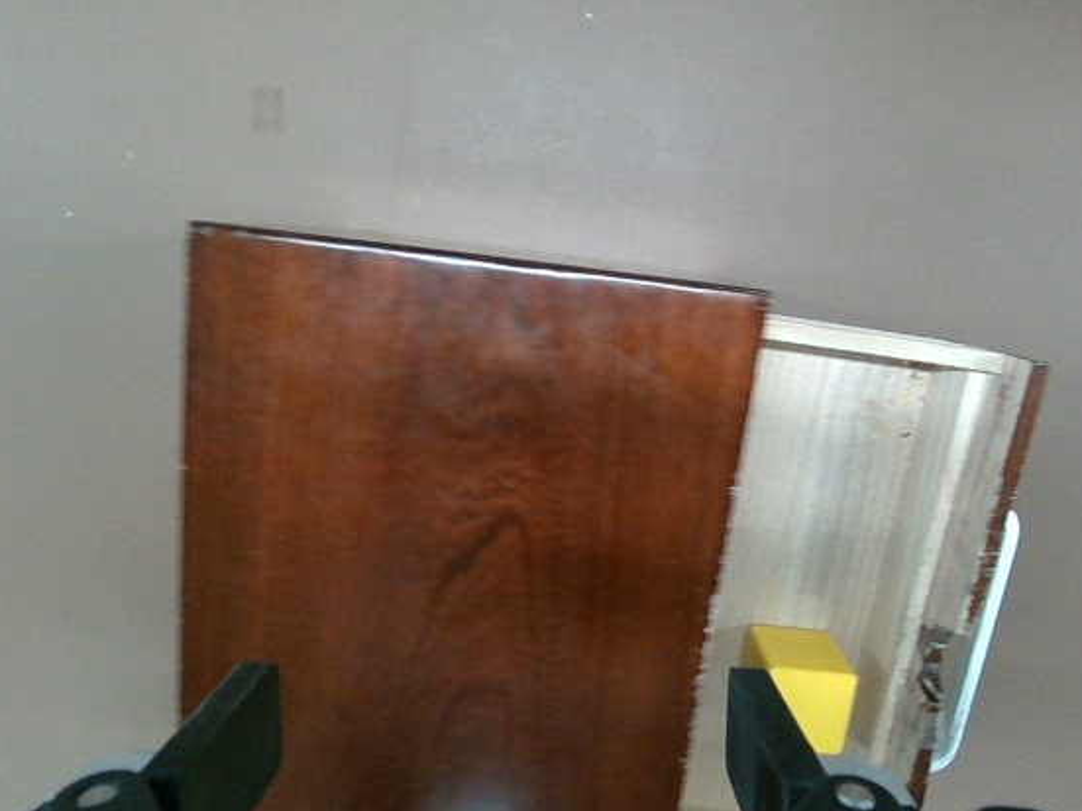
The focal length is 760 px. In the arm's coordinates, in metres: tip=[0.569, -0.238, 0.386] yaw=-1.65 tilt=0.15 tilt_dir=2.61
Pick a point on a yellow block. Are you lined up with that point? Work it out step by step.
Yellow block: at (802, 674)
Going straight down, the gripper lands at: (555, 447)
Gap right in the picture ≈ 0.125 m
Gap up in the picture ≈ -0.137 m
Picture right, in the arm's axes = (cos(yaw), sin(yaw)) = (cos(-1.65), sin(-1.65)) = (-0.079, -0.997)
Picture up, in the arm's axes = (-sin(yaw), cos(yaw)) = (0.997, -0.079)
Move = gap right × picture right + gap up × picture up = 0.125 × (-0.079, -0.997) + (-0.137) × (0.997, -0.079) = (-0.146, -0.114) m
Goal = tip + move = (0.569, -0.238) + (-0.146, -0.114) = (0.423, -0.352) m
Distance to move = √((-0.146)² + (-0.114)²) = 0.185 m
Lined up (within 0.02 m)? 0.185 ≥ 0.02, so no
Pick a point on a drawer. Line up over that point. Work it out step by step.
Drawer: at (841, 489)
Going straight down, the gripper lands at: (555, 447)
Gap right in the picture ≈ 0.156 m
Gap up in the picture ≈ -0.053 m
Picture right, in the arm's axes = (cos(yaw), sin(yaw)) = (cos(-1.65), sin(-1.65)) = (-0.079, -0.997)
Picture up, in the arm's axes = (-sin(yaw), cos(yaw)) = (0.997, -0.079)
Move = gap right × picture right + gap up × picture up = 0.156 × (-0.079, -0.997) + (-0.053) × (0.997, -0.079) = (-0.065, -0.151) m
Goal = tip + move = (0.569, -0.238) + (-0.065, -0.151) = (0.504, -0.389) m
Distance to move = √((-0.065)² + (-0.151)²) = 0.164 m
Lined up before moving (within 0.02 m)? 0.164 ≥ 0.02, so no
